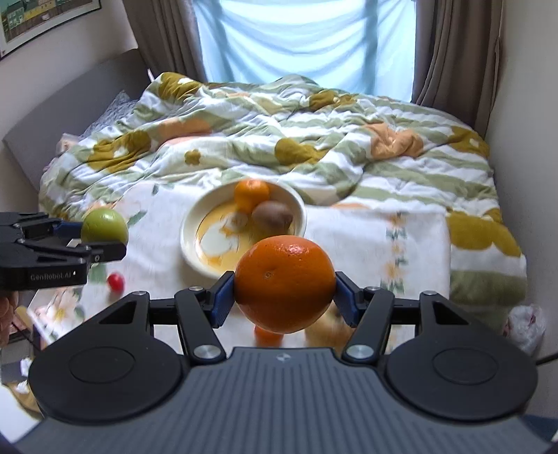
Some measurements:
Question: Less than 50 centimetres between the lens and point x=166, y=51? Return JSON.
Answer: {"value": false}

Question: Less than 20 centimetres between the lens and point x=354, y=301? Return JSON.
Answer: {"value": true}

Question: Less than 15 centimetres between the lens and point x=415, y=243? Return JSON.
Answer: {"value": false}

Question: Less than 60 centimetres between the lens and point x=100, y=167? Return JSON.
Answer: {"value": false}

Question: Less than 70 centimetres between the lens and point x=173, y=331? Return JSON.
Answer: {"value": true}

